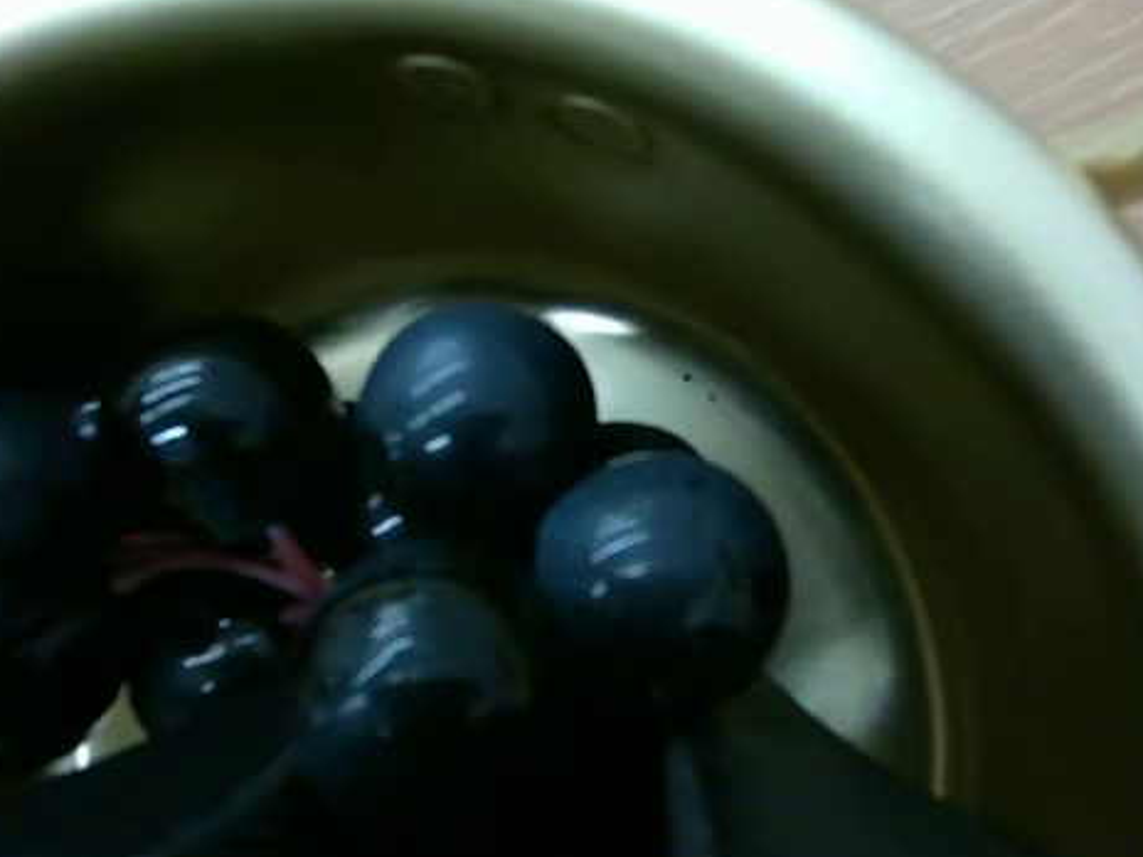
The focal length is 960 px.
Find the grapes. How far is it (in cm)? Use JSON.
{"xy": [459, 419], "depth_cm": 8.6}
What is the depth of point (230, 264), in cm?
11.7
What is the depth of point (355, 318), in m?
0.134
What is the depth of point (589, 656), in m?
0.077
